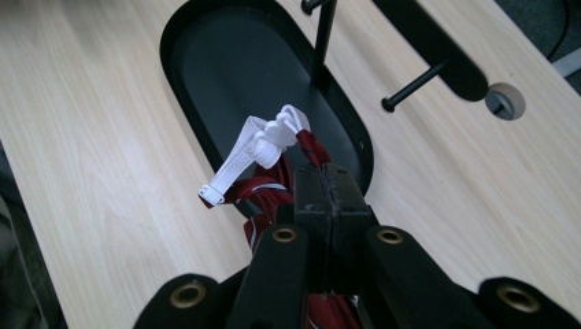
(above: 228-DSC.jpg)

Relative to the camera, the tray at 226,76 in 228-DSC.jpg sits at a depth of 34.6 cm.
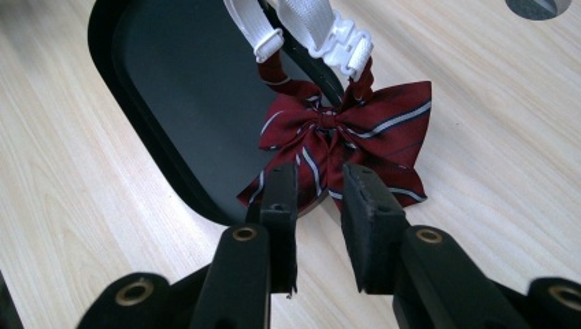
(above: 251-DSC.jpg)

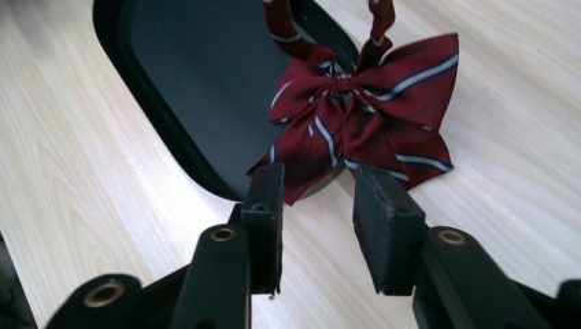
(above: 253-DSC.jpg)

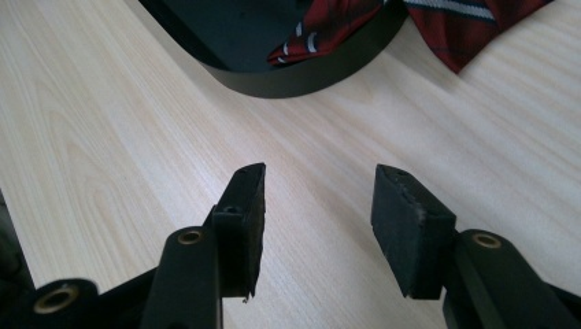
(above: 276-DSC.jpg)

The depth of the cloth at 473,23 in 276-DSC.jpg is 14.0 cm.
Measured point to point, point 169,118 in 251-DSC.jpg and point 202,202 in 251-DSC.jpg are 8.8 cm apart.
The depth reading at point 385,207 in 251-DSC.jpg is 7.6 cm.
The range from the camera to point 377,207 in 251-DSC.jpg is 7.6 cm.
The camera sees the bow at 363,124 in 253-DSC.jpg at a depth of 18.9 cm.
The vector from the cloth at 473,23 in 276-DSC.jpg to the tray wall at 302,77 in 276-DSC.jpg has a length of 8.5 cm.
